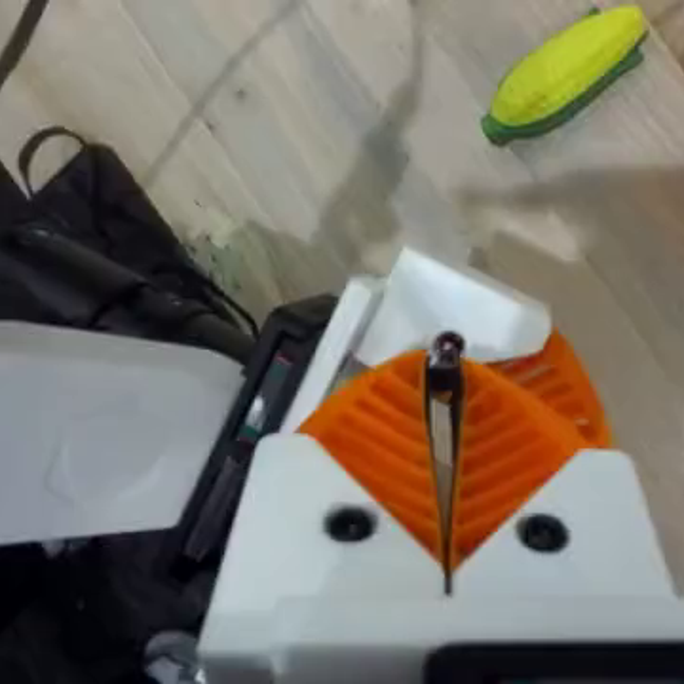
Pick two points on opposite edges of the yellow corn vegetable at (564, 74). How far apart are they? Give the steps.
Real size ≈ 3.7 cm
Edges: (543, 44), (587, 106)
Apparent size = √((587 − 543)² + (106 − 44)²) = 76 px
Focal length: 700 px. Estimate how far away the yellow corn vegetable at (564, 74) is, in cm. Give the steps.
Depth = focal length × real size / apparent size = 700 × 3.7 / 76 = 34.1 cm
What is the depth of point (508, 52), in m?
0.361
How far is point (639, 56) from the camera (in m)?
0.343
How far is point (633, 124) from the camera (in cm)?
35.6
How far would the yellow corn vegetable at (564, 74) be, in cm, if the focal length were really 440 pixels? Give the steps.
Depth = focal length × real size / apparent size = 440 × 3.7 / 76 = 21.4 cm
